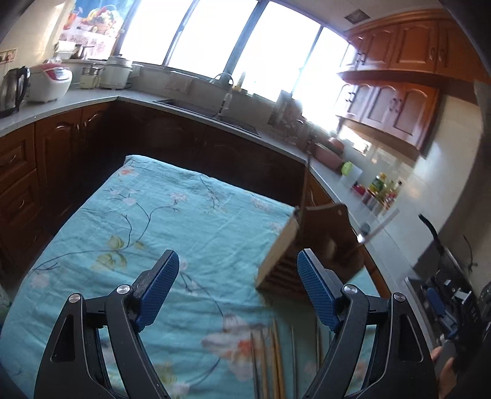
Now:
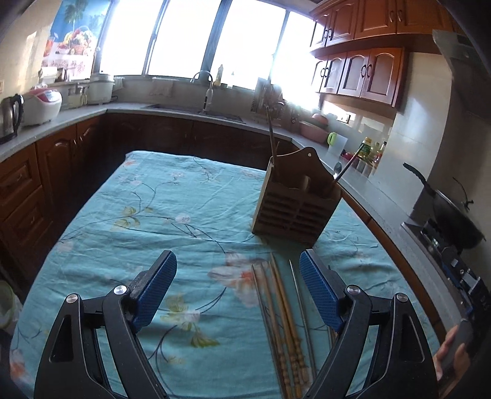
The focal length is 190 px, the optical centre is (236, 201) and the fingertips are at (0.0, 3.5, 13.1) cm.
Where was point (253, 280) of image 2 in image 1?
[250, 351]
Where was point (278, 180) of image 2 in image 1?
[300, 242]
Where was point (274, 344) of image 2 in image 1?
out of view
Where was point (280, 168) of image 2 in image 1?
[305, 226]
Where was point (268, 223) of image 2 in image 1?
[277, 283]
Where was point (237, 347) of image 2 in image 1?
out of view
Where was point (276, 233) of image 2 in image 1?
[282, 293]
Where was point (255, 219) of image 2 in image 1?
[263, 276]
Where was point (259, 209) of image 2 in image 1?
[271, 268]
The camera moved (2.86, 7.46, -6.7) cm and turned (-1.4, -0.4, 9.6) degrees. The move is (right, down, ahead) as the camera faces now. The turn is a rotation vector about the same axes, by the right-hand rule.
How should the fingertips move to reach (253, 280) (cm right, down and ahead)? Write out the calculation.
Same point in image 1: (250, 351)
Lens distortion: too large to triangulate
Estimated depth ≈ 27.3 cm
Right of the camera ≈ 2.6 cm
Down from the camera ≈ 12.2 cm
Offset = (right, down, depth) - fingertips = (2.6, 12.2, 27.3) - (0.0, 3.5, 13.1) = (2.6, 8.7, 14.2) cm
Is that point where the fingertips would close? no
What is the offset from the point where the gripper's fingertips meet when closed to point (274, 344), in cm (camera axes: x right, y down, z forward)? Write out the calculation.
Same point in image 1: out of view, so can't triangulate
Estimated depth ≈ 18.6 cm
Right of the camera ≈ 4.8 cm
Down from the camera ≈ 18.0 cm
Offset = (right, down, depth) - fingertips = (4.8, 18.0, 18.6) - (0.0, 3.5, 13.1) = (4.8, 14.5, 5.5) cm
Is that point where the fingertips would close? no
